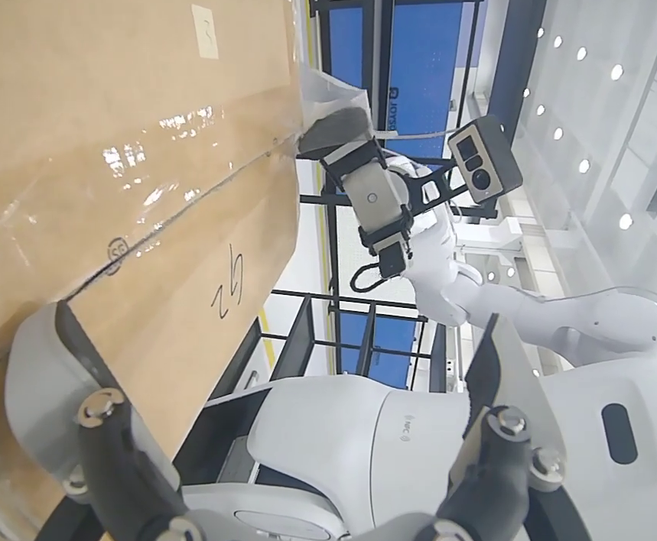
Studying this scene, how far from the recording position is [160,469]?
7.2 cm

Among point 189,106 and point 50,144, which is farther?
point 189,106

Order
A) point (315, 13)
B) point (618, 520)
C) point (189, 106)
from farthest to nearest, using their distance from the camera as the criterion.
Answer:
point (315, 13) → point (618, 520) → point (189, 106)

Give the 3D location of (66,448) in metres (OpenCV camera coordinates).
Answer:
(-0.059, 0.040, 0.074)

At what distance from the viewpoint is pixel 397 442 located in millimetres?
448

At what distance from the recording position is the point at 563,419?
1.295ft

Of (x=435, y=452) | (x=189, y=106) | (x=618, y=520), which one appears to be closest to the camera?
(x=189, y=106)

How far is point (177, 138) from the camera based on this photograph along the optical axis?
0.160m

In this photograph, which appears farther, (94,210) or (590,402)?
(590,402)

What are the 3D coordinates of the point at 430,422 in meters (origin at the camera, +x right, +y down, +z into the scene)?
(0.131, 0.195, 0.461)

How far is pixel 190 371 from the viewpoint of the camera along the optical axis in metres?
0.184

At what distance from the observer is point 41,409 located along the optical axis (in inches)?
2.91

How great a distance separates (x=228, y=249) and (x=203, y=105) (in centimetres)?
7.7

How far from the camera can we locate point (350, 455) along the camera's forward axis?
1.480 feet

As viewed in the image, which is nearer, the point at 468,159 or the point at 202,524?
the point at 202,524

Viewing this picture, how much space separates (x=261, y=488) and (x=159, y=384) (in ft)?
1.398

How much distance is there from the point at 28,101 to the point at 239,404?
65.2 centimetres

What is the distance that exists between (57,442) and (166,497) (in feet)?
0.100

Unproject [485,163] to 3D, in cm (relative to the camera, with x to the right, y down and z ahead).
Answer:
(13.0, -8.9, 31.6)

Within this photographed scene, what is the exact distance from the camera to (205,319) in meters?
0.195

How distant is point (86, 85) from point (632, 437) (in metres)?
0.489

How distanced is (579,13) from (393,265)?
624.1 cm

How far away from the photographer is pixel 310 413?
1.686 feet
